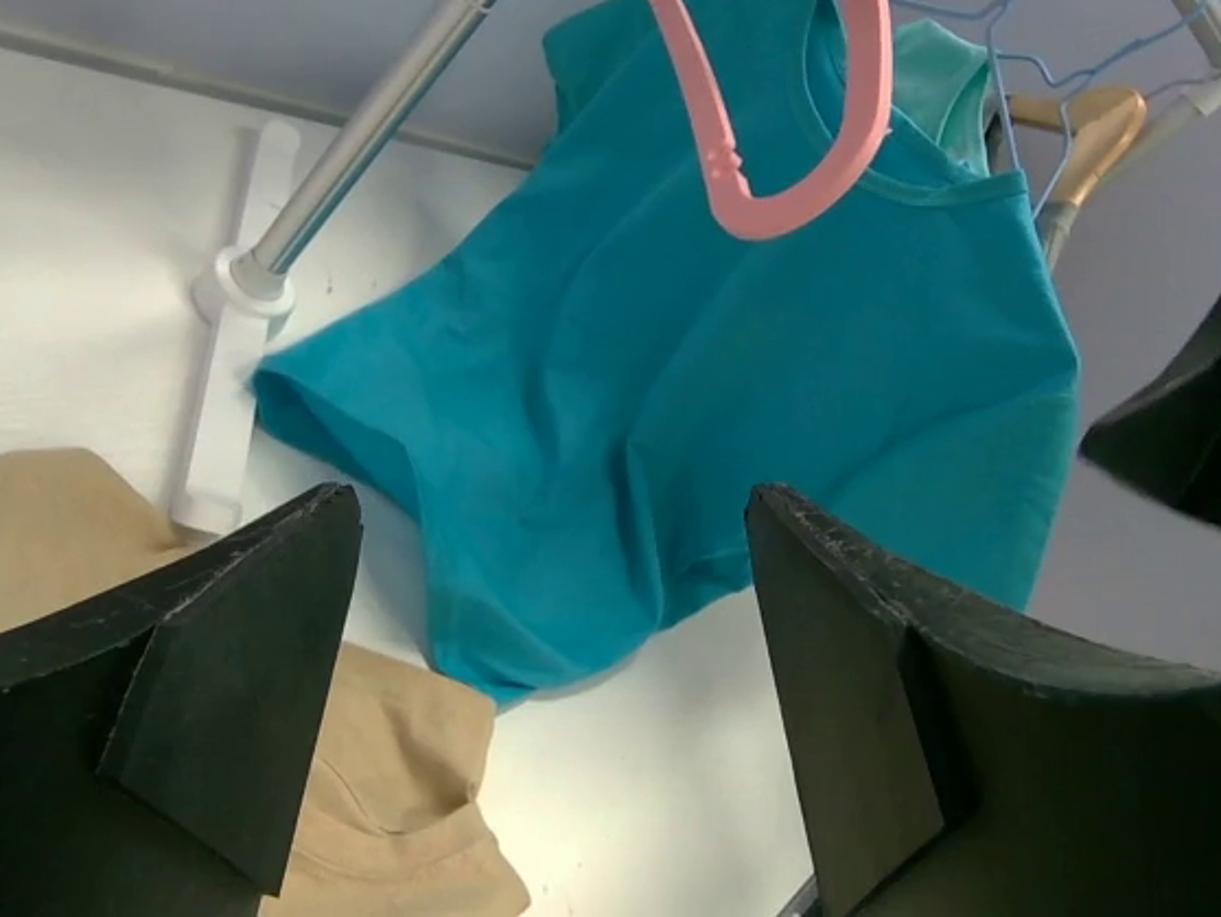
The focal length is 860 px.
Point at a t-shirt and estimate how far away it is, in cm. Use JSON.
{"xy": [574, 397], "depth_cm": 61.8}
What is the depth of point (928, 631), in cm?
8.0
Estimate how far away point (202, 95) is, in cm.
66.1
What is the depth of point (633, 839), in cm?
49.8
